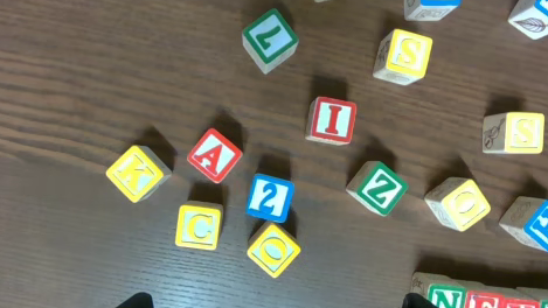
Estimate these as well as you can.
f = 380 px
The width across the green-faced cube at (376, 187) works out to 3.8 cm.
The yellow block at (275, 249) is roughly 3.2 cm across.
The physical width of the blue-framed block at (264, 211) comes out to 3.0 cm.
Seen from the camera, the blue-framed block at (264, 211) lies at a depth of 27.4 cm.
